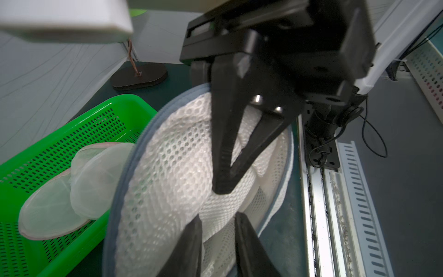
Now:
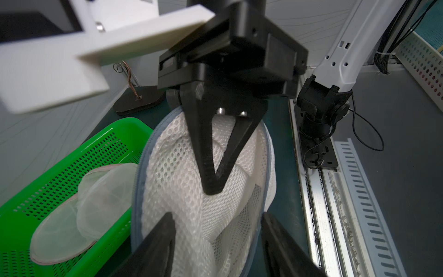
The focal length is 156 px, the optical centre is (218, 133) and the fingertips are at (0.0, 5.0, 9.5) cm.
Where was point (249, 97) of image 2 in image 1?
[290, 91]
